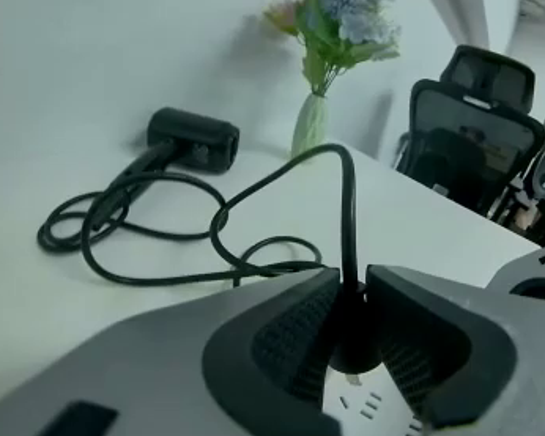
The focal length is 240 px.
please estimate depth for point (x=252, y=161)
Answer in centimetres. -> About 41.9 centimetres.
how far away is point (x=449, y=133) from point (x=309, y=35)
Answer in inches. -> The distance is about 28.3 inches.
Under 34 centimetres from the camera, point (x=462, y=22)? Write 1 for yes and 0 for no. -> 0
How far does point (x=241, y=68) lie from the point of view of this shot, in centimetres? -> Approximately 39.3 centimetres.
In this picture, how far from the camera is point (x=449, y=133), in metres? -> Point (x=449, y=133) sits about 0.674 metres away.
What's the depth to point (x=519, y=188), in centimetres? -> It's 73.5 centimetres away.
